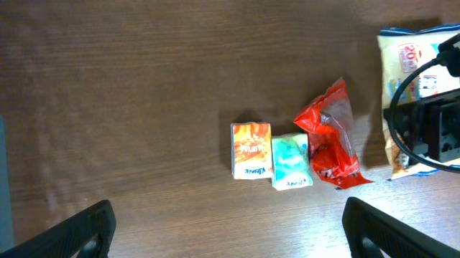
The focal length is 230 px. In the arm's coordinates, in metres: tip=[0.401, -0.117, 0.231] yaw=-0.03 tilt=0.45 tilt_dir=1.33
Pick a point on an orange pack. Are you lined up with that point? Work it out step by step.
Orange pack: pixel (251, 133)
Going straight down, the gripper lands at: (213, 149)
Offset right in the picture ≈ 0.049 m
Offset up in the picture ≈ 0.025 m
Picture right, in the arm's axes = (cos(yaw), sin(yaw)) = (cos(-0.03), sin(-0.03)) = (1.000, -0.030)
Picture up, in the arm's axes = (-sin(yaw), cos(yaw)) = (0.030, 1.000)
Move = offset right · picture right + offset up · picture up = 0.049 · (1.000, -0.030) + 0.025 · (0.030, 1.000) = (0.050, 0.024) m
Target = tip + move = (0.401, -0.117) + (0.050, 0.024) = (0.451, -0.093) m
Distance to move = √(0.050² + 0.024²) = 0.055 m
Lined up (within 0.02 m)? 0.055 ≥ 0.02, so no
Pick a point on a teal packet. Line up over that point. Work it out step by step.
Teal packet: pixel (290, 144)
Going straight down, the gripper lands at: (213, 149)
Offset right in the picture ≈ 0.103 m
Offset up in the picture ≈ 0.011 m
Picture right, in the arm's axes = (cos(yaw), sin(yaw)) = (cos(-0.03), sin(-0.03)) = (1.000, -0.030)
Picture up, in the arm's axes = (-sin(yaw), cos(yaw)) = (0.030, 1.000)
Move = offset right · picture right + offset up · picture up = 0.103 · (1.000, -0.030) + 0.011 · (0.030, 1.000) = (0.103, 0.008) m
Target = tip + move = (0.401, -0.117) + (0.103, 0.008) = (0.504, -0.109) m
Distance to move = √(0.103² + 0.008²) = 0.103 m
Lined up to begin with (within 0.02 m)? 0.103 ≥ 0.02, so no
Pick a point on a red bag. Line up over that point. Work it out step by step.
Red bag: pixel (325, 118)
Going straight down, the gripper lands at: (213, 149)
Offset right in the picture ≈ 0.146 m
Offset up in the picture ≈ 0.046 m
Picture right, in the arm's axes = (cos(yaw), sin(yaw)) = (cos(-0.03), sin(-0.03)) = (1.000, -0.030)
Picture up, in the arm's axes = (-sin(yaw), cos(yaw)) = (0.030, 1.000)
Move = offset right · picture right + offset up · picture up = 0.146 · (1.000, -0.030) + 0.046 · (0.030, 1.000) = (0.147, 0.042) m
Target = tip + move = (0.401, -0.117) + (0.147, 0.042) = (0.548, -0.075) m
Distance to move = √(0.147² + 0.042²) = 0.153 m
Lined up to begin with (within 0.02 m)? 0.153 ≥ 0.02, so no
